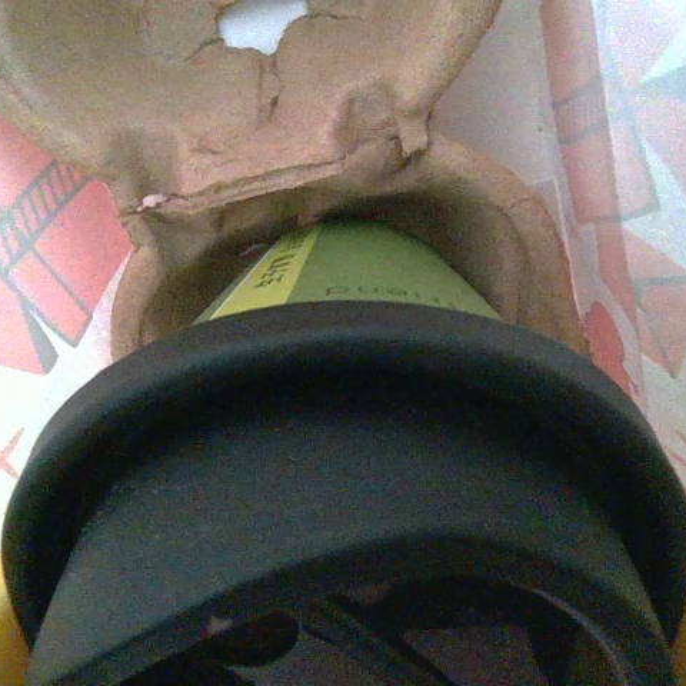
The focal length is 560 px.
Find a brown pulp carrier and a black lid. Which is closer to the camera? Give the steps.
Brown pulp carrier: at (249, 86), depth: about 13.7 cm
Black lid: at (349, 429), depth: about 5.8 cm
Depths: 5.8 < 13.7
Answer: black lid
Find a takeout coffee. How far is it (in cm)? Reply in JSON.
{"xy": [349, 270], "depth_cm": 9.1}
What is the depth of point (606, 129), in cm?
14.4
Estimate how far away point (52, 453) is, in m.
0.06
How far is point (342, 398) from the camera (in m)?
0.06
